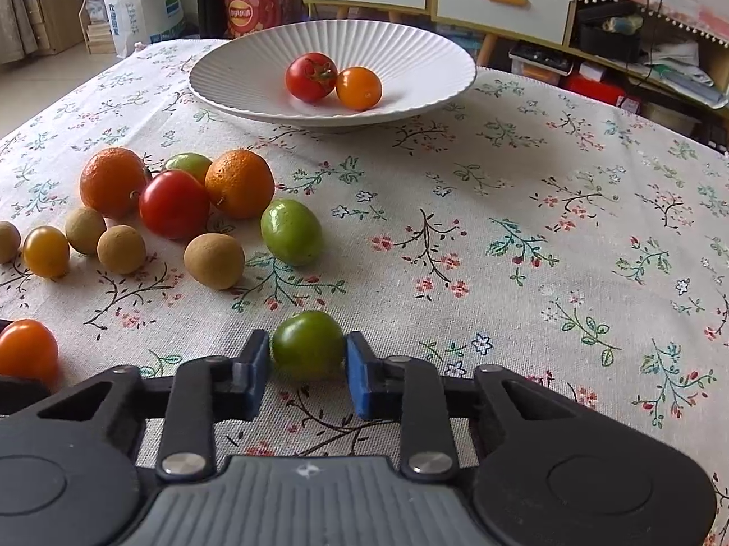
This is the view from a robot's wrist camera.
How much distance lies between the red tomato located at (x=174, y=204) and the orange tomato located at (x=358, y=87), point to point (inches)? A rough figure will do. 6
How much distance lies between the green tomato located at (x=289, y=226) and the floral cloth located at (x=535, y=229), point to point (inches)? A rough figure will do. 5
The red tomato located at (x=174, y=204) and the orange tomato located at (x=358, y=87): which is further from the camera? orange tomato
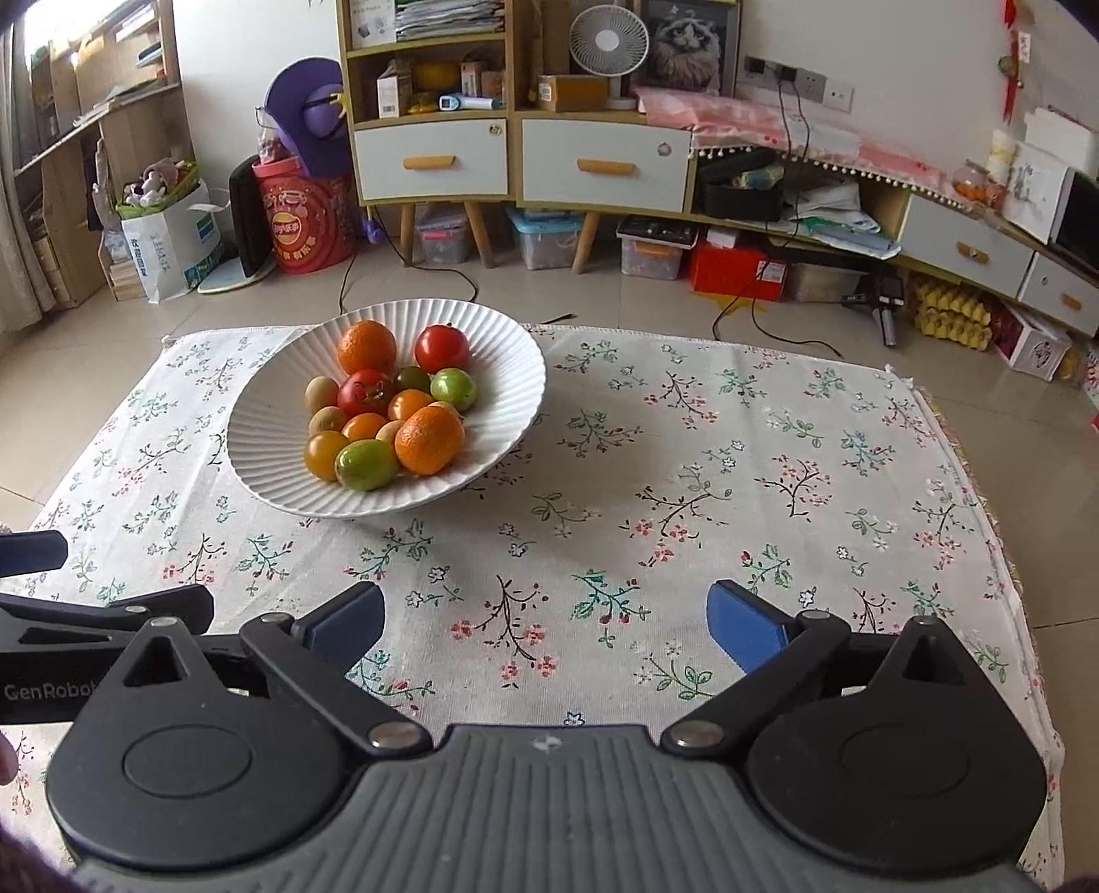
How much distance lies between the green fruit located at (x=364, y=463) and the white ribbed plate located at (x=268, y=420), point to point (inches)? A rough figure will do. 4
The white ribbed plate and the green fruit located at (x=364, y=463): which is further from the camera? white ribbed plate
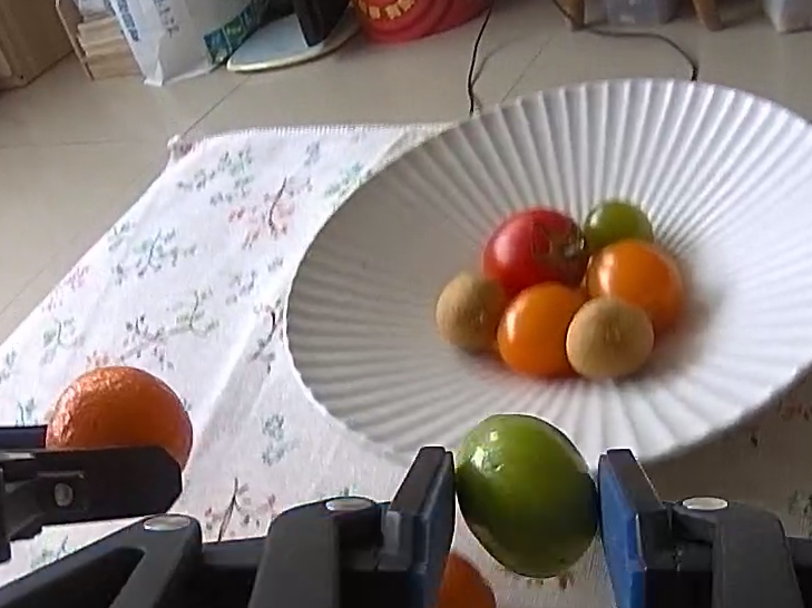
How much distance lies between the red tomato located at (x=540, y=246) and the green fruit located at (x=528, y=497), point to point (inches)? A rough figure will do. 6
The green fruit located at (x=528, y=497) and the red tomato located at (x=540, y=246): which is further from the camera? red tomato
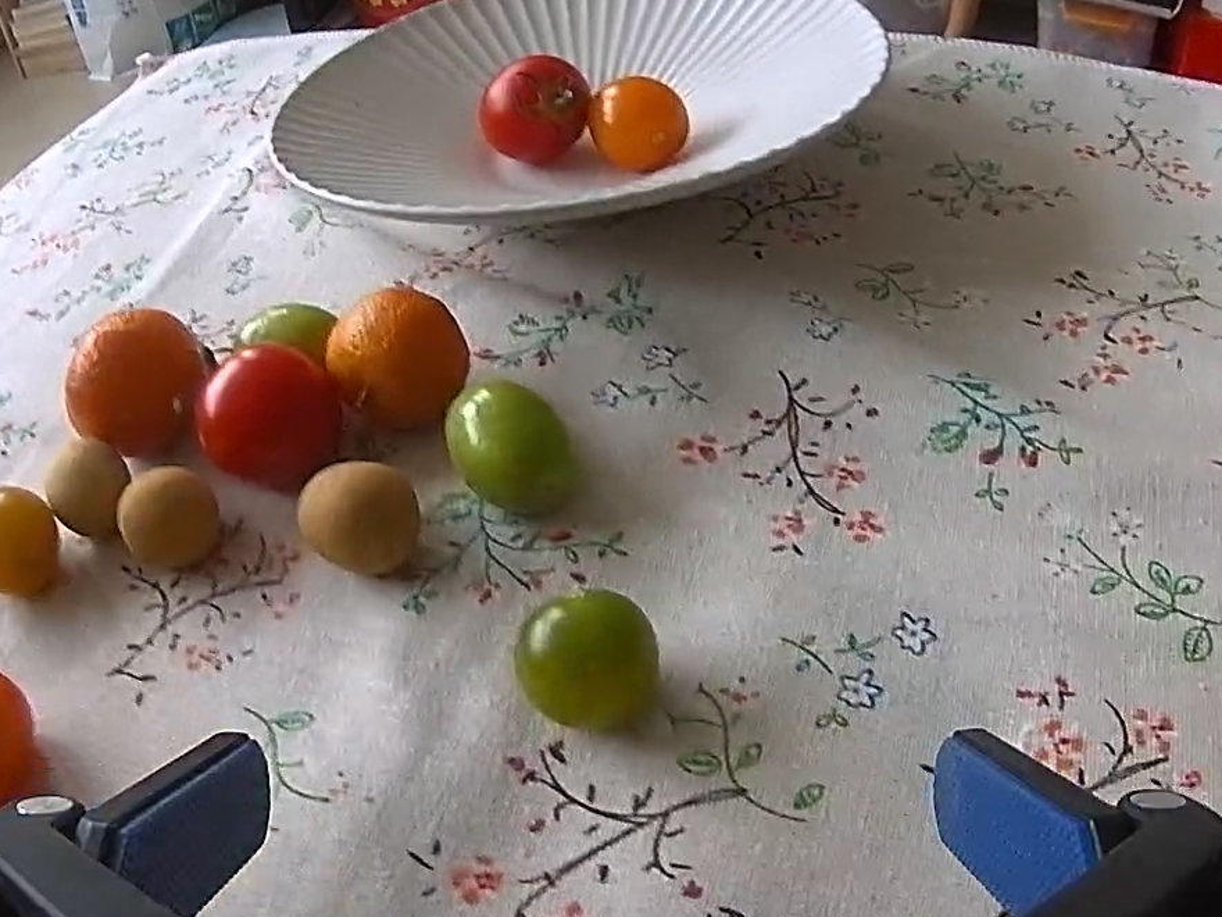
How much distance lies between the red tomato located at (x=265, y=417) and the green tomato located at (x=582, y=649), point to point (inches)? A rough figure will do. 4
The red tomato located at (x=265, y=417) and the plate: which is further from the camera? plate
